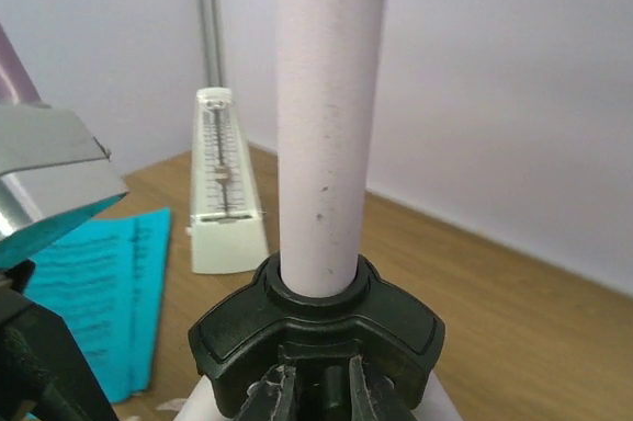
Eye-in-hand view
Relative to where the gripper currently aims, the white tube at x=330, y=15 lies 0.1 cm to the right and 7.4 cm up.
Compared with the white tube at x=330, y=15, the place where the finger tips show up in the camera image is lower.
